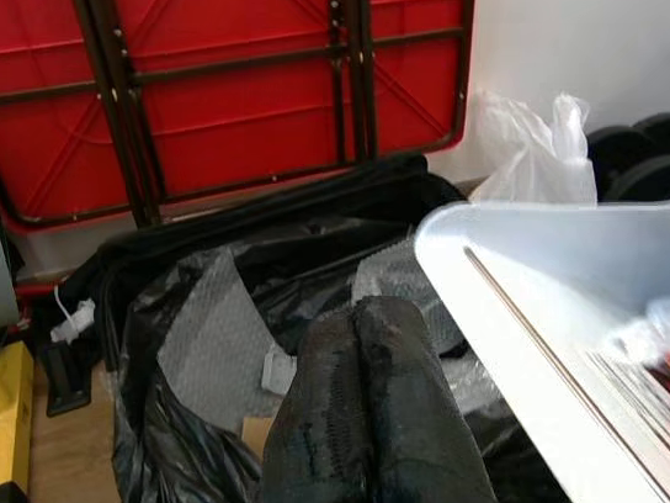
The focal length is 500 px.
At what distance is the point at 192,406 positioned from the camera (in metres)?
0.448

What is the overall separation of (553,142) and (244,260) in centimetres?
62.4

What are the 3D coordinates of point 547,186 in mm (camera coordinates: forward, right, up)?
(911, 385, 118)

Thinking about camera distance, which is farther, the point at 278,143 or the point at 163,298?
the point at 278,143

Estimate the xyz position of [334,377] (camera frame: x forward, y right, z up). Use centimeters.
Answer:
(7.2, 0.0, -1.8)

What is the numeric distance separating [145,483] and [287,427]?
1.331 ft

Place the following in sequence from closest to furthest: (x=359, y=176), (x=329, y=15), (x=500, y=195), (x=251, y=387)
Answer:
(x=251, y=387), (x=359, y=176), (x=329, y=15), (x=500, y=195)

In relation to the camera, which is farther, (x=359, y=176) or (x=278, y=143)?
(x=278, y=143)

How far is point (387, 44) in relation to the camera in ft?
2.847

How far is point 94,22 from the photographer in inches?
26.26

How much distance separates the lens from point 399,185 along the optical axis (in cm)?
69.8

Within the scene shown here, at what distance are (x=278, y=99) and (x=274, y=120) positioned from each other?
37 mm

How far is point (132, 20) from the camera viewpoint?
0.728 m

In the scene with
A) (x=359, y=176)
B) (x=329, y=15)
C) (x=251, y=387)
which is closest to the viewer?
(x=251, y=387)

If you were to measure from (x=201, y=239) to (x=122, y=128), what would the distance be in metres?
0.268

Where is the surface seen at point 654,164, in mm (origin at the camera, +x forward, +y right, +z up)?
(889, 566, 154)

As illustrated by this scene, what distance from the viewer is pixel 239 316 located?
21.63 inches

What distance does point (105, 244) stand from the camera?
0.585 meters

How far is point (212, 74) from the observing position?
80.2cm

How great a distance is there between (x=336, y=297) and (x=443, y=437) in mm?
540

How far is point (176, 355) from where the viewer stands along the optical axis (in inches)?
17.54

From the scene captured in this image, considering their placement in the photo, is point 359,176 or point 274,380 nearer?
point 274,380

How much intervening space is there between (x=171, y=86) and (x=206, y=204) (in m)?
0.212
